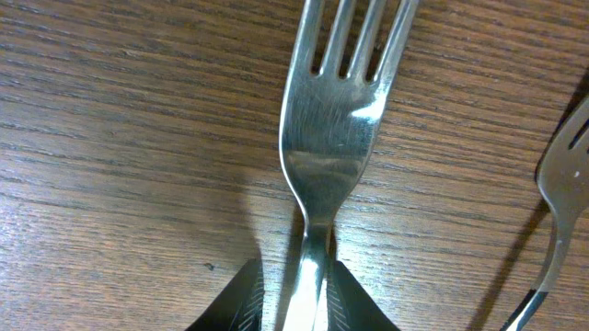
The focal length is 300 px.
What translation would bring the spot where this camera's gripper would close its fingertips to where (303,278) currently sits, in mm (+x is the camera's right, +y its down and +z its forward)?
(4, 2, 2)

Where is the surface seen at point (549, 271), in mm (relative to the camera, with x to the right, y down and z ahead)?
(84, 35, 96)

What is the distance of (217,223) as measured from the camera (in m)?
0.090

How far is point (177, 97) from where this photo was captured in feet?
0.251

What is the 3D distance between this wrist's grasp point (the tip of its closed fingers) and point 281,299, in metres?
0.014

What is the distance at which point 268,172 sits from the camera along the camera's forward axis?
0.280 ft

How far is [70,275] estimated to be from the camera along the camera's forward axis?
9.4 cm

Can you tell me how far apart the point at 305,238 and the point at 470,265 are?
60 mm

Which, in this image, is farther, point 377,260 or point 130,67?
point 377,260

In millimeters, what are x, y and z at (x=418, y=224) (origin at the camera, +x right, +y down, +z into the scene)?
(40, 19, 95)

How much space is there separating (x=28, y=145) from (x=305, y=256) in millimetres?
83

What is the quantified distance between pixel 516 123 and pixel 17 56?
0.432 ft

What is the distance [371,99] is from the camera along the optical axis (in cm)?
7.6

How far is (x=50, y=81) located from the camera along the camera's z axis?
7.3 cm

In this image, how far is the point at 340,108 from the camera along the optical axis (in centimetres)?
7.6

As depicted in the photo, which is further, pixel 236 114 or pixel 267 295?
pixel 267 295

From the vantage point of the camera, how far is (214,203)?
8.8 centimetres

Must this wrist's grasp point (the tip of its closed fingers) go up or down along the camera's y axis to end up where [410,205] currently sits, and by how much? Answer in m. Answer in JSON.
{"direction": "up", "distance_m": 0.022}

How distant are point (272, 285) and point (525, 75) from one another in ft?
0.318

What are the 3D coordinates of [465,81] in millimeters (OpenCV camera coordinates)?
(46, -22, 79)

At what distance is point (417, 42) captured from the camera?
0.075 m

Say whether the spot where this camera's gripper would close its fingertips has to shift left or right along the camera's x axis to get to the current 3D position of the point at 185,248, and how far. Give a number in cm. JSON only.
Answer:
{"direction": "left", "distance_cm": 3.3}

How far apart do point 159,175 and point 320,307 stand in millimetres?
70

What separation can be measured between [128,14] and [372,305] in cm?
8.6

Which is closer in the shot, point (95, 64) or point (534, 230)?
point (95, 64)
